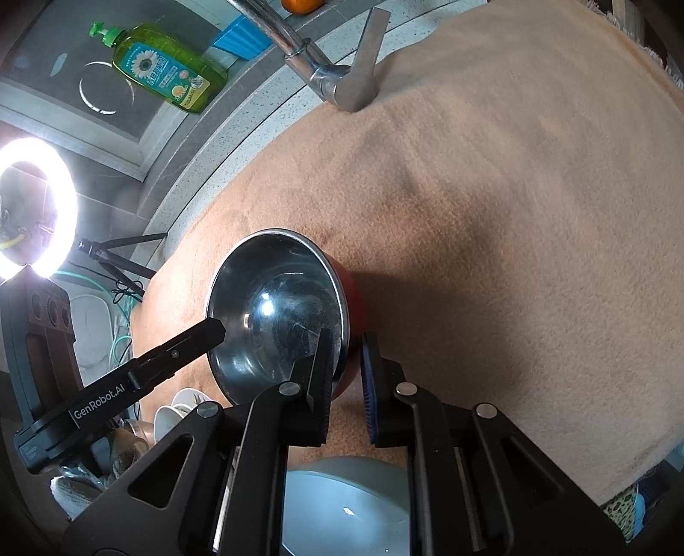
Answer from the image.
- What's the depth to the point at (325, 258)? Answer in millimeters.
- 123 mm
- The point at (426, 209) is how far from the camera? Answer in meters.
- 0.159 m
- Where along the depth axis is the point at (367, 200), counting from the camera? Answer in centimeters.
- 18.3 cm
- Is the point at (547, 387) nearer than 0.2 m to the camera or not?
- Yes
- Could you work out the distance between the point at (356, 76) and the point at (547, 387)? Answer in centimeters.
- 25.8 cm
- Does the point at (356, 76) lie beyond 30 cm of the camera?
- No
